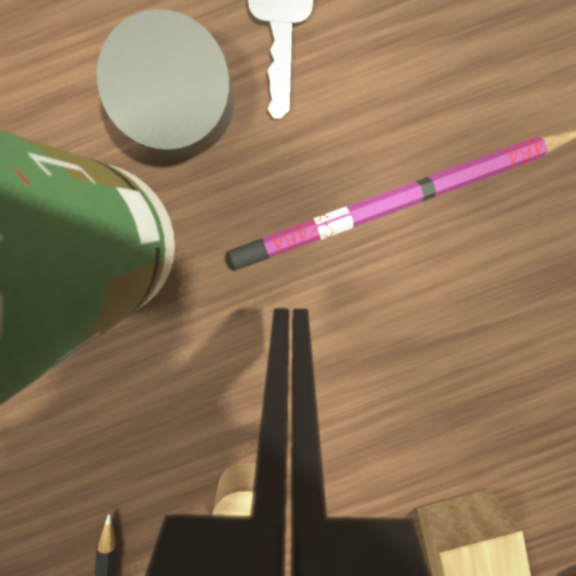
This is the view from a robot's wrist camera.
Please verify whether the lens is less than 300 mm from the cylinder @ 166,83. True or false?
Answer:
true
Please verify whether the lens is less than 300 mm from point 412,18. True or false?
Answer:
true
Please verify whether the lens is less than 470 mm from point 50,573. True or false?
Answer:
true
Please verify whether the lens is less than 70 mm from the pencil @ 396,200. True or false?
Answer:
false
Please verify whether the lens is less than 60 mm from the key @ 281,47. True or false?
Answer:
false
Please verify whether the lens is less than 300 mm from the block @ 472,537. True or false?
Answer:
true
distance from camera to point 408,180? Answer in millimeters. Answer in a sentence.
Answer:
I'd say 166 mm.
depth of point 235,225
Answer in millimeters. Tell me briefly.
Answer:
Maybe 166 mm.
